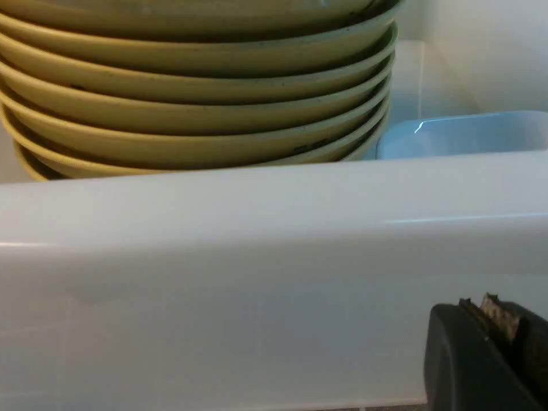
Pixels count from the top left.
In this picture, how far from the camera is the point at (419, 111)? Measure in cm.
About 46.9cm
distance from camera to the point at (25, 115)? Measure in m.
About 0.215m
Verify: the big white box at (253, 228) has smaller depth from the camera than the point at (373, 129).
Yes
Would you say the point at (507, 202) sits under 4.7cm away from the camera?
No
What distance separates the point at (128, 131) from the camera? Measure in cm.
About 20.0cm
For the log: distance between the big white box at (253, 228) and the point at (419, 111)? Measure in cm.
About 39.1cm
